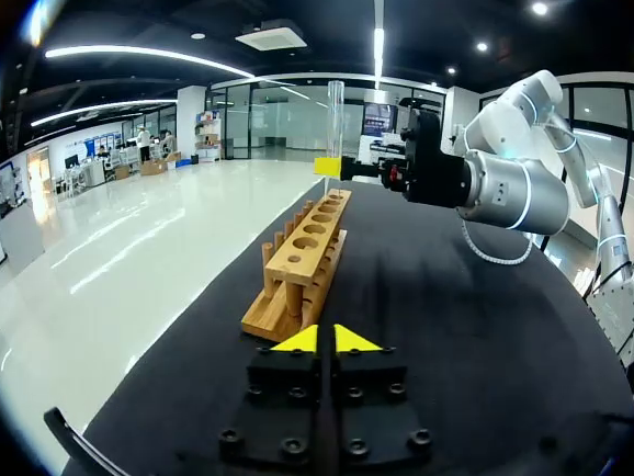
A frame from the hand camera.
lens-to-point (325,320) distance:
9.2 inches
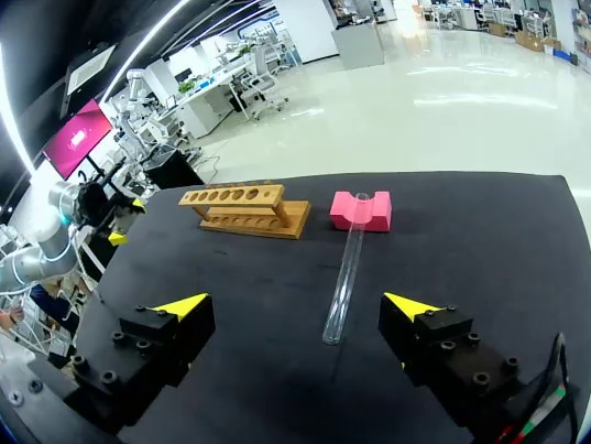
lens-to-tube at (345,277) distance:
11.4 inches
